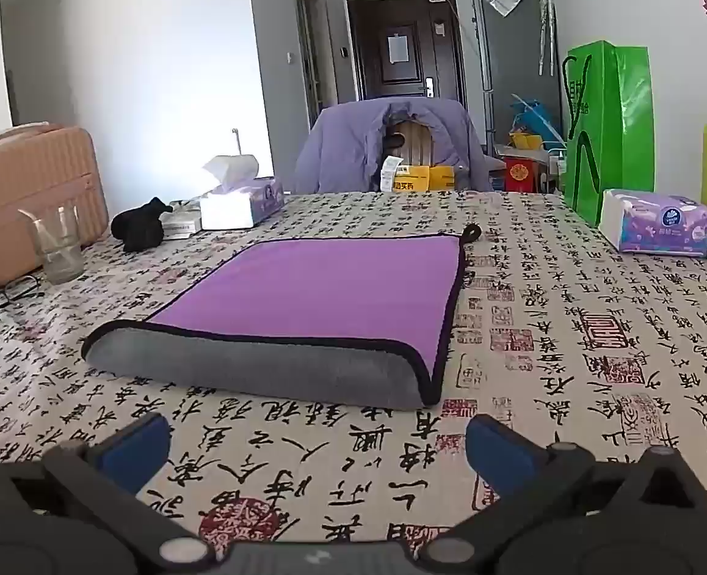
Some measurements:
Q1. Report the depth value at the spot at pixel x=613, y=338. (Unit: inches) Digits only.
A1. 12.7

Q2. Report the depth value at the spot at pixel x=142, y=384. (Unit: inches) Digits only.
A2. 12.7

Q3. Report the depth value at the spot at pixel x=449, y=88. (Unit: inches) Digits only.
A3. 179.1

